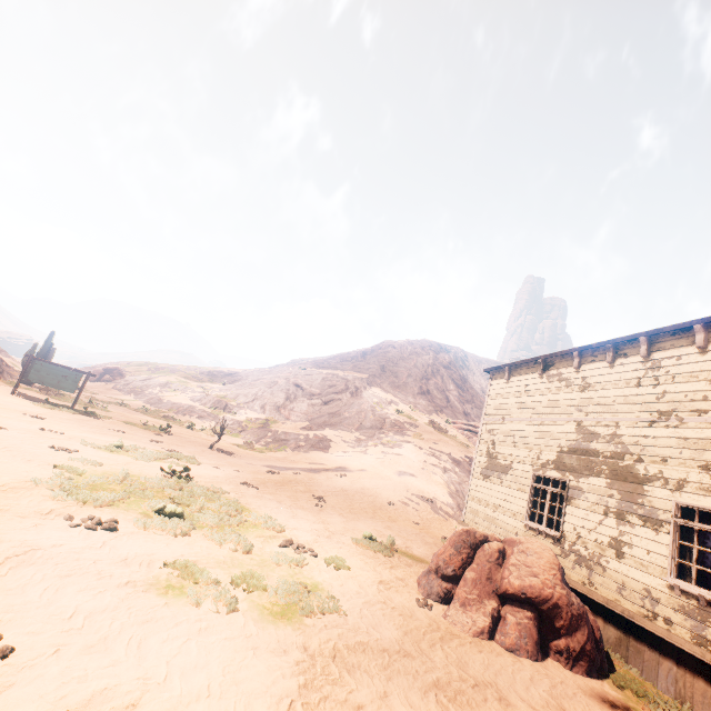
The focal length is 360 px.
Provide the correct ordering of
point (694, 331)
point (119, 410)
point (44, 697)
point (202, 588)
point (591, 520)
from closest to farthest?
point (44, 697) → point (202, 588) → point (694, 331) → point (591, 520) → point (119, 410)

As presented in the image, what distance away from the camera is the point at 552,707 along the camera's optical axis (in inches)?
196

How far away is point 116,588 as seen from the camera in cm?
474

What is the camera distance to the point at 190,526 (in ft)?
24.7

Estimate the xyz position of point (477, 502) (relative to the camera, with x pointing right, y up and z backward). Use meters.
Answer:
(4.47, -5.41, -13.07)

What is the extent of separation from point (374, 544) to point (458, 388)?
4831 centimetres

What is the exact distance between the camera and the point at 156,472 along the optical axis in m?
11.2

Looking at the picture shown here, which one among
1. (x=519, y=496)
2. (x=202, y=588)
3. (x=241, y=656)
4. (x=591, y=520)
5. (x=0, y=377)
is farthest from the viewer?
(x=0, y=377)

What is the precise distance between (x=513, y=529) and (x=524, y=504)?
0.86m

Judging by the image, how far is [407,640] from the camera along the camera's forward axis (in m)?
5.60

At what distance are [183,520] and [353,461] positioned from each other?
56.2 ft

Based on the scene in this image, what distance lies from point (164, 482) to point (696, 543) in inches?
483

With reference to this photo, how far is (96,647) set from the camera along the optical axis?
3.64m

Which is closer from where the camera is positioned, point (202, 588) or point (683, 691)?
point (202, 588)

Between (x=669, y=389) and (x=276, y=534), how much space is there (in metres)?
9.77

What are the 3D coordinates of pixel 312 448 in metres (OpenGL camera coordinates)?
(-3.41, -7.40, -28.38)

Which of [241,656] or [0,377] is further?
[0,377]

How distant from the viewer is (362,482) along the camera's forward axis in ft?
63.8

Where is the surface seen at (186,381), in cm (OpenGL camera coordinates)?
(-2380, -367, -4994)

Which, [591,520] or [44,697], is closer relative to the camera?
[44,697]

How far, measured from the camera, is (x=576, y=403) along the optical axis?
1024 cm

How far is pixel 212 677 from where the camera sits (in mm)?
3689

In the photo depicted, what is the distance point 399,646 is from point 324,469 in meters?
16.3
